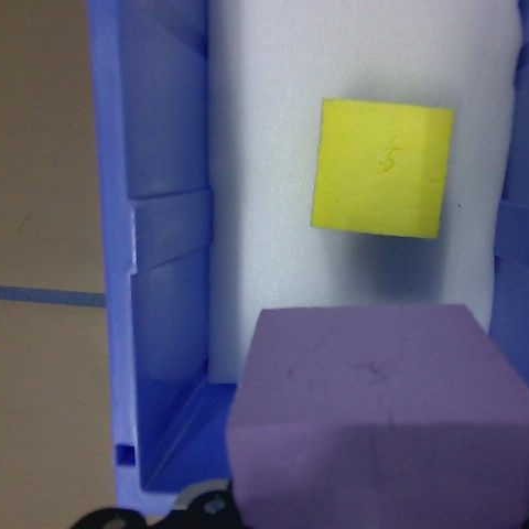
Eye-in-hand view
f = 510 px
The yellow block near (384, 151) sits 23.2 centimeters from the camera.
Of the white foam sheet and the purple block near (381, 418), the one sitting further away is the white foam sheet.
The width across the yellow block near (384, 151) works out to 5.8 centimeters.
